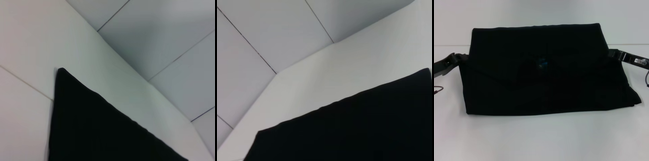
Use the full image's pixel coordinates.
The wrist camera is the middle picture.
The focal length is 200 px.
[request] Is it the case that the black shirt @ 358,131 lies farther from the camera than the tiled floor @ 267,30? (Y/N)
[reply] N
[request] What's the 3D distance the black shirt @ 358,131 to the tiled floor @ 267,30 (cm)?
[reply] 79.2 centimeters
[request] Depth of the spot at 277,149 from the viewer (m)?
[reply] 0.522 meters
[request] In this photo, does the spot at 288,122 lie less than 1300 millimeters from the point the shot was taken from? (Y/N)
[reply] Y
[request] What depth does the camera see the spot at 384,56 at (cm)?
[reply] 56.5 centimeters
